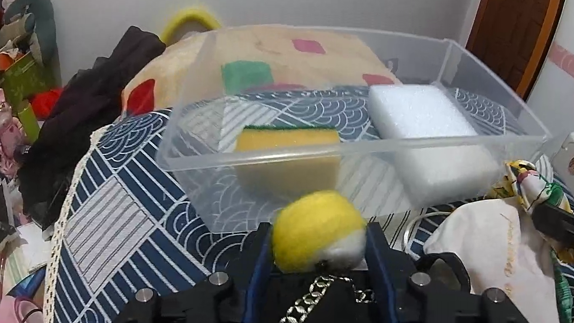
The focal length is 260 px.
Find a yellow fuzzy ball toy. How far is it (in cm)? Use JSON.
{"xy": [319, 231], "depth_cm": 10.5}
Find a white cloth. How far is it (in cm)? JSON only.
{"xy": [494, 237], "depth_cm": 11.9}
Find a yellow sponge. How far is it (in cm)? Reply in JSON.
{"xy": [293, 178], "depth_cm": 11.7}
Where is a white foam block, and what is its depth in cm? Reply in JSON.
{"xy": [450, 173], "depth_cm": 14.8}
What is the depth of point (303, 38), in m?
0.218
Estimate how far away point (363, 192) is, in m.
0.141
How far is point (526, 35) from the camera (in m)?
1.247
